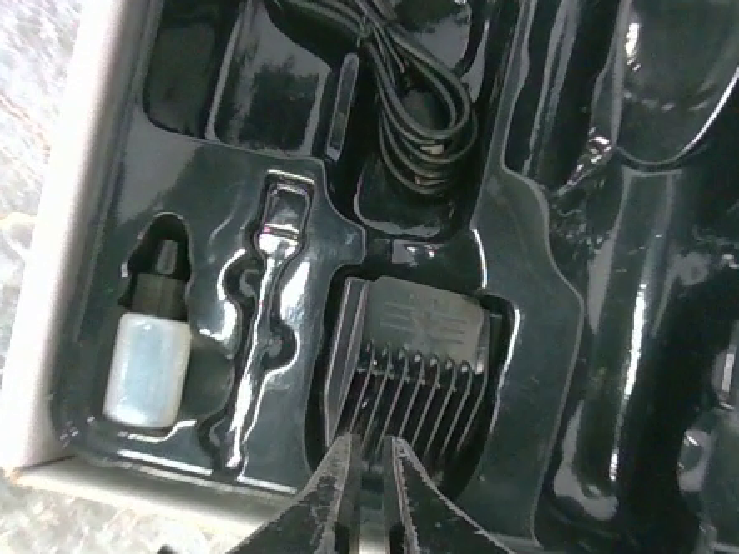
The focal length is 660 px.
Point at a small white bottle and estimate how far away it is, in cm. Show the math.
Location: (152, 351)
Endpoints: (136, 427), (174, 241)
Span in the image = sqrt((174 - 136)**2 + (427 - 241)**2) = 190 px
Actual span ~ 5.4 cm
Distance from the camera = focal length * actual span / span in the image = 660 * 5.4 / 190 = 18.8 cm
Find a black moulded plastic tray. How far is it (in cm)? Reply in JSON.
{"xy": [668, 251], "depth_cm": 20.1}
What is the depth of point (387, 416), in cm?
19.1
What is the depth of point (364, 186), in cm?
21.0
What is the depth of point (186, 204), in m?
0.186
